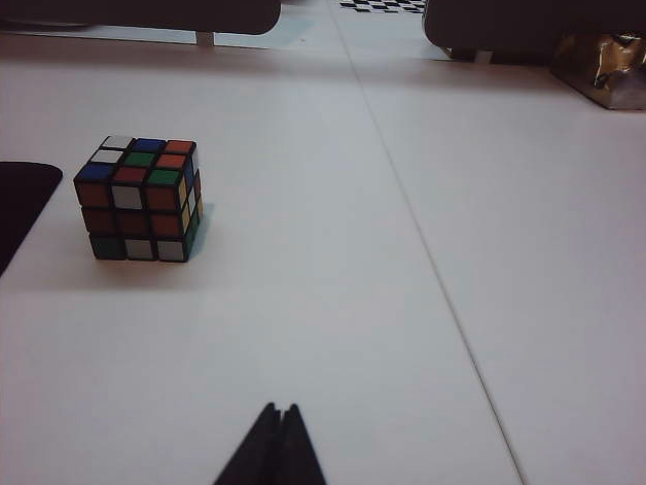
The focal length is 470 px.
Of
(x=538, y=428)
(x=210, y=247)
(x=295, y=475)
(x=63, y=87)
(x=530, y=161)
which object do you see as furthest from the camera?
(x=63, y=87)

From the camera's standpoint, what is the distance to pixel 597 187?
428 millimetres

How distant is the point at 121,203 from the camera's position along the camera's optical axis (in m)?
0.272

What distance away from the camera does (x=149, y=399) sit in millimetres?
225

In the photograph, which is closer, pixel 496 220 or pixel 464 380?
pixel 464 380

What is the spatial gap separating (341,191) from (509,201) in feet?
0.472

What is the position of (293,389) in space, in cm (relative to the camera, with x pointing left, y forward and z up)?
(1.5, 23.5, -7.4)

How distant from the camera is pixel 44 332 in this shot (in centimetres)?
25.1

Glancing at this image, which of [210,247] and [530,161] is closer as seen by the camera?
[210,247]

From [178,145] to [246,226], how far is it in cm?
7.2

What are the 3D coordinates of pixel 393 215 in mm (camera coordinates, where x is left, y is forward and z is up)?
(-55, 365, 21)

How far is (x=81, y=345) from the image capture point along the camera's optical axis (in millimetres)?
246

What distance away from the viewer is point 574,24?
25.76 inches

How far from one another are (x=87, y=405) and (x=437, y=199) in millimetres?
289

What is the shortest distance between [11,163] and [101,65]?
24.0cm

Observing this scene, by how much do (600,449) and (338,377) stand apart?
0.129m

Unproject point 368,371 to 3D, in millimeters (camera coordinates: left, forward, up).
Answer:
(-24, 248, -68)

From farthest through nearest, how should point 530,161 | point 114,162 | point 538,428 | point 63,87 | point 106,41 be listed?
point 106,41, point 63,87, point 530,161, point 114,162, point 538,428

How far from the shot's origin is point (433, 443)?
0.718 feet

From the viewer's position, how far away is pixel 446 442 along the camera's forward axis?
22.0 cm

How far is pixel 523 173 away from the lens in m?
0.437

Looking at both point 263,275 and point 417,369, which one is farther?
point 263,275

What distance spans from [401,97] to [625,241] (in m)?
0.301
